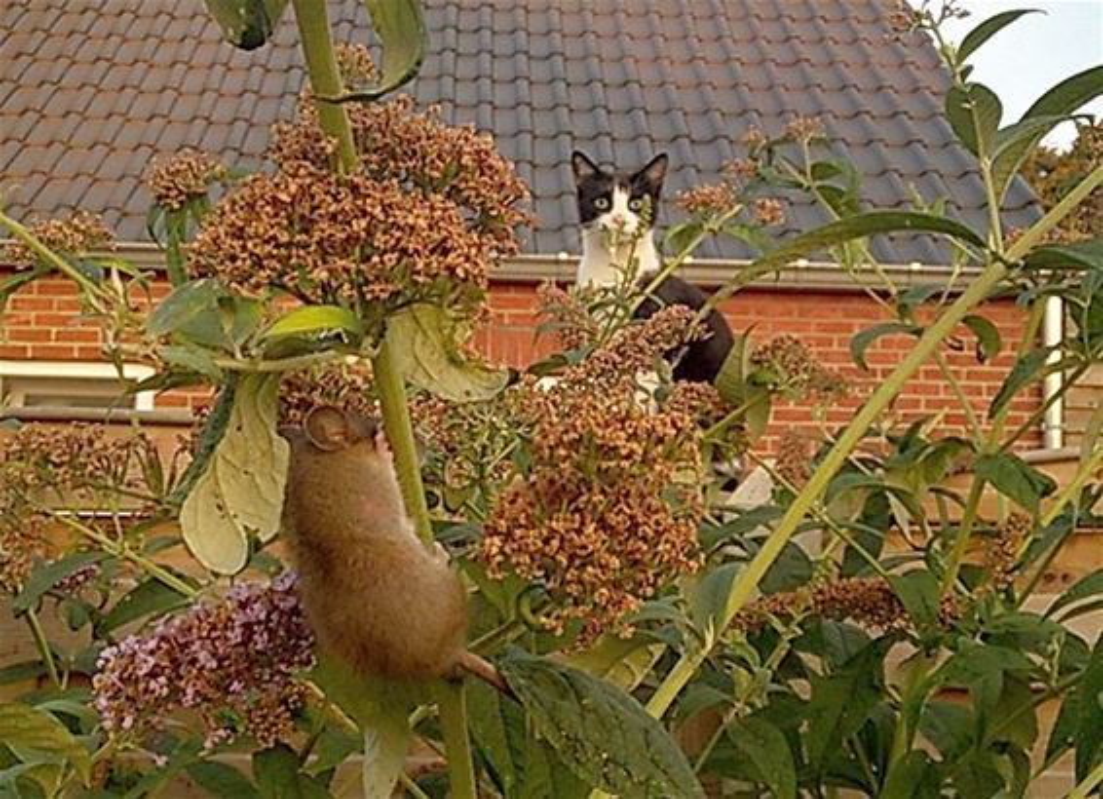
Please report the distance between the lens and the dried brown flower head at 369,215. Answer in a sentence.

From the lens, the dried brown flower head at 369,215 is about 767 mm away.

what is distance of the spot at pixel 250,501 to the camera
Answer in a sentence.

The spot at pixel 250,501 sits 792 mm from the camera.

Let me know the depth of the brown furry mouse. Answer in a sentence.

The brown furry mouse lies at roughly 803 mm from the camera.

